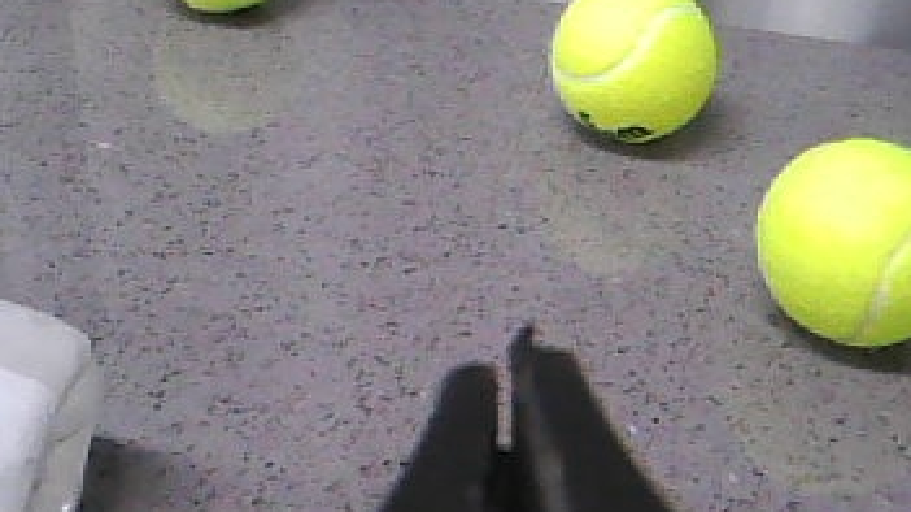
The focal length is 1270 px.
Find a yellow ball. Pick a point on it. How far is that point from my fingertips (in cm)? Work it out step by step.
Where the fingertips would meet: at (522, 453), depth ≈ 11.7 cm
Yellow ball: at (865, 224), depth ≈ 39.1 cm
Ahead = object depth − fingertip depth = 39.1 − 11.7 = 27.4 cm
Right of the fingertips ≈ 11.2 cm
Down from the fingertips ≈ 0.5 cm
Distance = √(ahead² + right² + down²) = √(27.4² + 11.2² + 0.5²) = 29.6 cm
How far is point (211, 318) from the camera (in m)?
0.410
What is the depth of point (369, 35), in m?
0.600
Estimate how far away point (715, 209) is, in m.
0.491
